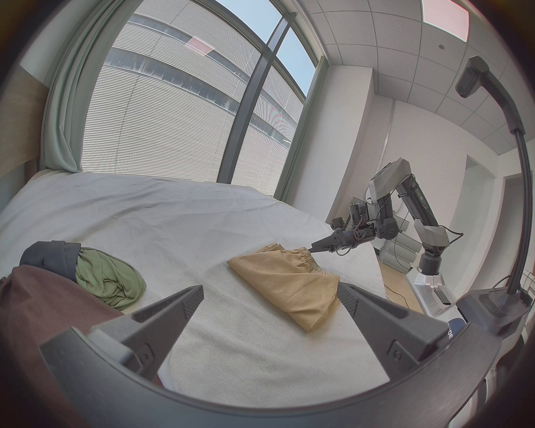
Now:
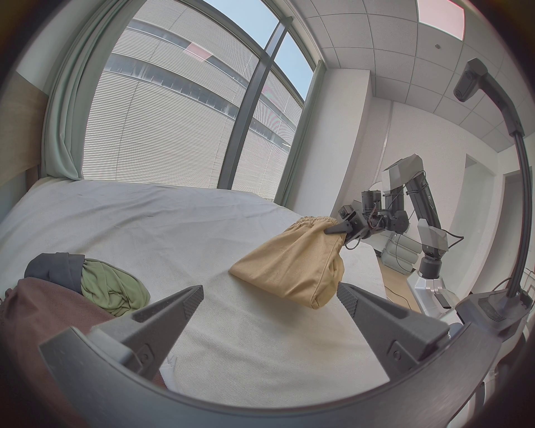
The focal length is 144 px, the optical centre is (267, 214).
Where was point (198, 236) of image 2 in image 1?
[197, 228]
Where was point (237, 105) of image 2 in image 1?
[238, 101]
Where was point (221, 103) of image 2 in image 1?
[221, 98]
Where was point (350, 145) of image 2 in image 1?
[350, 143]
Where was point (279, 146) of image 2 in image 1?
[280, 142]
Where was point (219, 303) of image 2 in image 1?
[217, 294]
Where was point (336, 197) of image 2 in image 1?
[335, 195]
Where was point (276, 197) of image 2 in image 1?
[275, 193]
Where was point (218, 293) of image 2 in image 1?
[216, 284]
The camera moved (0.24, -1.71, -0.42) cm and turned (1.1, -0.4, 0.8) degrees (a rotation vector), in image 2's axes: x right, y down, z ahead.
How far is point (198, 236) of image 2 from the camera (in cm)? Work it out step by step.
Same point in image 1: (197, 228)
Lens distortion: small
With the camera's turn undone = (197, 228) rotated by (-1.1, 0.4, -0.8) degrees = (198, 232)
Parallax in y = 232 - 236 = -4 px, too small to triangulate
Estimated depth ≈ 45.8 cm
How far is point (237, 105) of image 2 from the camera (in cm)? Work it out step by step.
Same point in image 1: (238, 101)
Lens distortion: too large to triangulate
Estimated depth ≈ 131.1 cm
